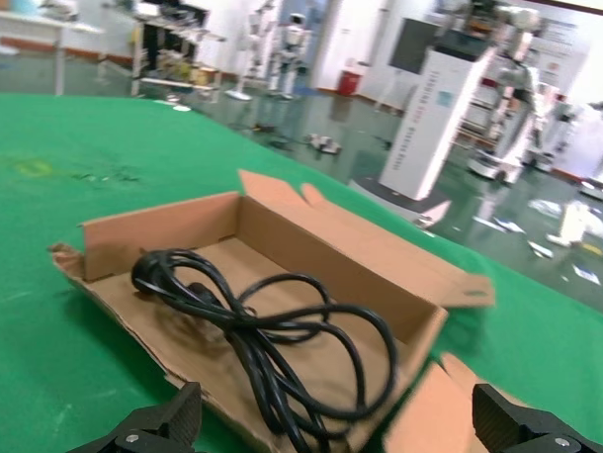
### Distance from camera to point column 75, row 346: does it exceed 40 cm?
No

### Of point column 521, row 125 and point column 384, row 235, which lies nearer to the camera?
point column 384, row 235

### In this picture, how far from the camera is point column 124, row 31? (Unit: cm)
460.2

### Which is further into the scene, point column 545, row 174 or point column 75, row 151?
point column 545, row 174

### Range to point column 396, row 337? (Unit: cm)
36.2

